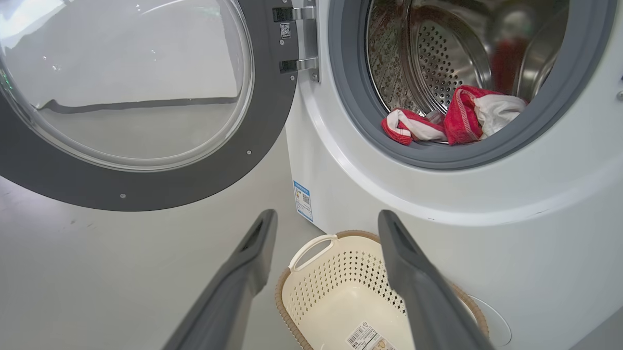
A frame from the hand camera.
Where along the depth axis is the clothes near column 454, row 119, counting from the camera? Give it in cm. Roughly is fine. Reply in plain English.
From the viewpoint of this photo, the clothes near column 454, row 119 is 40 centimetres away.

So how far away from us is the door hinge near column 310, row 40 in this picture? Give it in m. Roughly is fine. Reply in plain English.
In camera coordinates, the door hinge near column 310, row 40 has a depth of 0.46 metres.

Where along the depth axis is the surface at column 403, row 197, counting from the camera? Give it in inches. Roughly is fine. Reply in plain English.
From the viewpoint of this photo, the surface at column 403, row 197 is 17 inches away.

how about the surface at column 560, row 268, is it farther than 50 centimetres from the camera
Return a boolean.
False

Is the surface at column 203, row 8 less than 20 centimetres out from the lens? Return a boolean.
False

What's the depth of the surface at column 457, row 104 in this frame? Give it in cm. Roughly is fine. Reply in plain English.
Seen from the camera, the surface at column 457, row 104 lies at a depth of 39 centimetres.

